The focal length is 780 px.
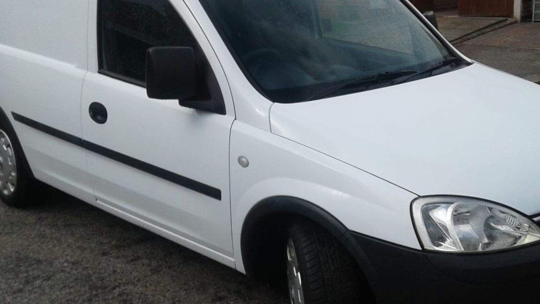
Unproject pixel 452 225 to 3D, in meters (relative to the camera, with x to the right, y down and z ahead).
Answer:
(0.67, 0.27, 2.84)

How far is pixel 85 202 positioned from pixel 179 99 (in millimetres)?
2540

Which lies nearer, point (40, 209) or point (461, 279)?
point (461, 279)

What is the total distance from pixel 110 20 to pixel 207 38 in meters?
0.91

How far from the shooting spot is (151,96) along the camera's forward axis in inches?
140

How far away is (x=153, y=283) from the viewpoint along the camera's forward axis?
4379 mm

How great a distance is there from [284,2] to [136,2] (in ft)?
2.62

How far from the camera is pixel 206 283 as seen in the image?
4347mm

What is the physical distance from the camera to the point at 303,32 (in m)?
3.88

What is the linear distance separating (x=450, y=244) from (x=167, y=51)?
1506mm

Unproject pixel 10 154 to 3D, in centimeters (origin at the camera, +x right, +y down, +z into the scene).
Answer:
(-180, 2, 544)

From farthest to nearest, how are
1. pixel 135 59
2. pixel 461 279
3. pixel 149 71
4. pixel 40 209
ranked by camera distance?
1. pixel 40 209
2. pixel 135 59
3. pixel 149 71
4. pixel 461 279

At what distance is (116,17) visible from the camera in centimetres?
427

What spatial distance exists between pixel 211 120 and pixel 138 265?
139 centimetres

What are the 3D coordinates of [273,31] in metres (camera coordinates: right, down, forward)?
(0.02, -0.59, 3.81)

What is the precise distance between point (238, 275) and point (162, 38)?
55.1 inches

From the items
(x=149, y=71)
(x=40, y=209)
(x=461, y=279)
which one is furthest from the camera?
(x=40, y=209)

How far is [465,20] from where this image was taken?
16.3 m

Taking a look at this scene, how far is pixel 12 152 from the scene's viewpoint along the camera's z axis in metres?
5.40

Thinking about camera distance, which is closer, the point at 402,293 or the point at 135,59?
the point at 402,293

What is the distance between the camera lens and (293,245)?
3309 mm

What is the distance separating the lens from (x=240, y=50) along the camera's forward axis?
3654 mm

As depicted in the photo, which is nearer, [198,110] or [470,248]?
[470,248]
